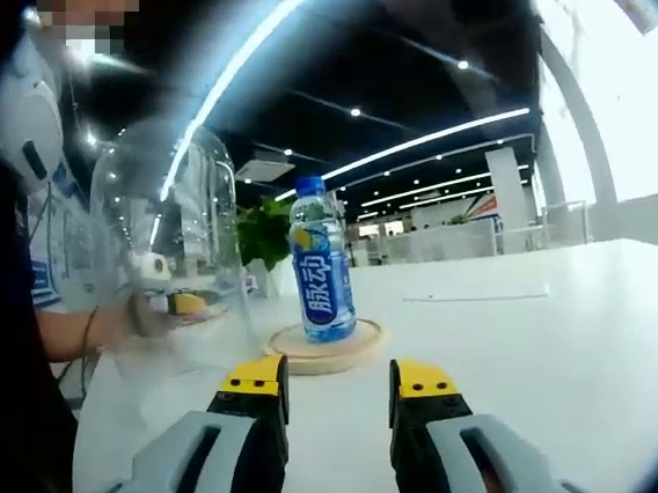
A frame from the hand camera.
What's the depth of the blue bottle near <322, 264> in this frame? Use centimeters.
28.3
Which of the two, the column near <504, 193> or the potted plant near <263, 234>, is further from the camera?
column
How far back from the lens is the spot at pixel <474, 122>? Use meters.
3.204
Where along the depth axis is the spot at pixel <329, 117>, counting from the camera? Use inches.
124.2
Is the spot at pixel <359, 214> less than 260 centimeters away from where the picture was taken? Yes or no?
No.
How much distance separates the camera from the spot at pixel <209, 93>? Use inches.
78.6
